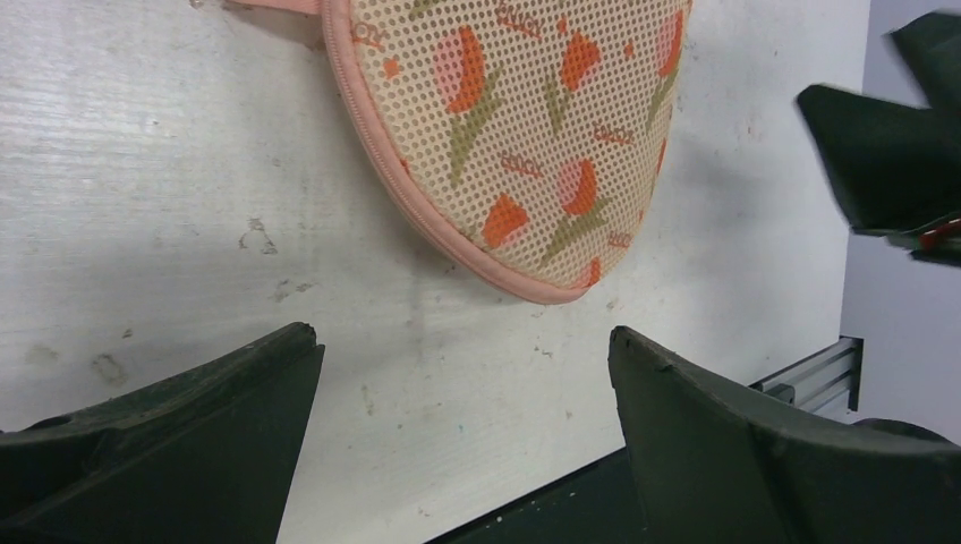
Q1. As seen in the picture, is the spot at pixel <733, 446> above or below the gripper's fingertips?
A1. In the picture, the spot at pixel <733, 446> is below the gripper's fingertips.

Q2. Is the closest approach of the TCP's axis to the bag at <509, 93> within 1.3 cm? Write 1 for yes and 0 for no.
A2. 0

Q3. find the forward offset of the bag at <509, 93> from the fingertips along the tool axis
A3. 89 mm ahead.

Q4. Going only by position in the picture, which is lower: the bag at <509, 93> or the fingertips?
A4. The fingertips are lower in the picture.

